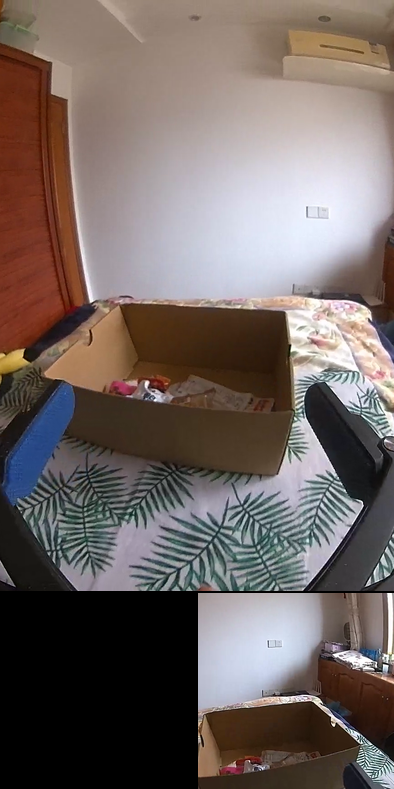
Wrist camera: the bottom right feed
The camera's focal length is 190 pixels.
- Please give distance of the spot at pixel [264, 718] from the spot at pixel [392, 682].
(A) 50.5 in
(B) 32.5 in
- A
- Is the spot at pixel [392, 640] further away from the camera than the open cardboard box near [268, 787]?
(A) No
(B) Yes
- B
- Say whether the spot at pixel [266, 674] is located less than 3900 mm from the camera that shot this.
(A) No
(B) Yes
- B
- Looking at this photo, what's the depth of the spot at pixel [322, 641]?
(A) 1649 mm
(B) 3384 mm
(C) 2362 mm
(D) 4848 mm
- C
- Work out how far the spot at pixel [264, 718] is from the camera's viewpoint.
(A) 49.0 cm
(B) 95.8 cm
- A
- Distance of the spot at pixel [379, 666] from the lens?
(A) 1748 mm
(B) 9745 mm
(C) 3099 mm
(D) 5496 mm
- A
